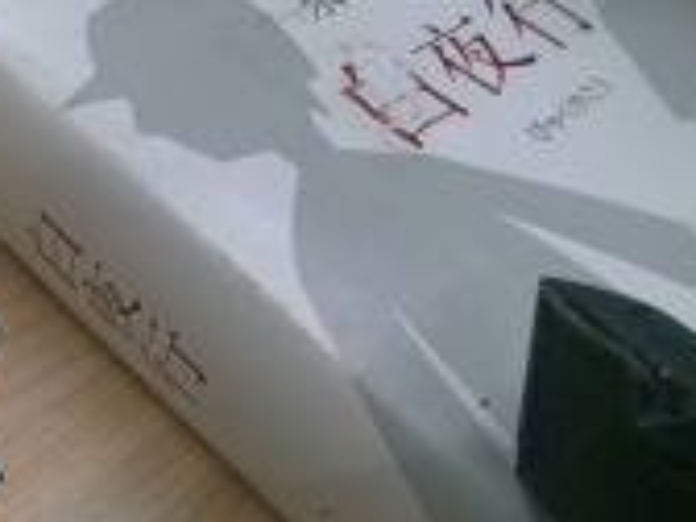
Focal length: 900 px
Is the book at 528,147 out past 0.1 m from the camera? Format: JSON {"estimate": true}
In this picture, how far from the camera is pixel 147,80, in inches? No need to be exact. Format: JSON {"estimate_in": 5}
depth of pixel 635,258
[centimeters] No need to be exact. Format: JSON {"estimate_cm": 13}
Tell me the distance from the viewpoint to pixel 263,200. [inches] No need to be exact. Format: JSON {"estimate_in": 5}
